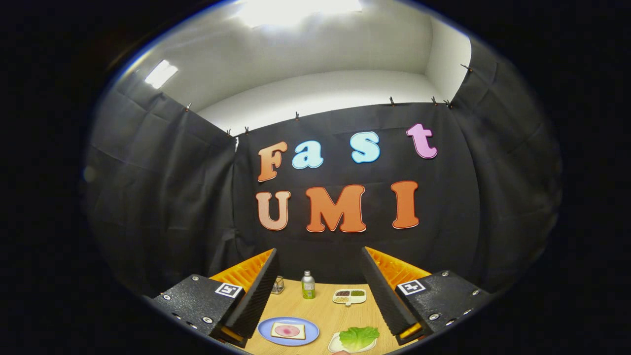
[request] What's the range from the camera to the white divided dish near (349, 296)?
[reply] Estimated at 1.9 feet.
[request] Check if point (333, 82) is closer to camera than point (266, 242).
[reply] no
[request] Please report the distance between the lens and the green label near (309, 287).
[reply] The camera is 2.0 feet from the green label near (309, 287).
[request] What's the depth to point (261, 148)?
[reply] Approximately 4.6 feet.
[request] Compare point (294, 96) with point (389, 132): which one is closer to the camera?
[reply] Looks like point (389, 132).
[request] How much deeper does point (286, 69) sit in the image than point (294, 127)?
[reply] Roughly 2.7 feet farther from the camera.
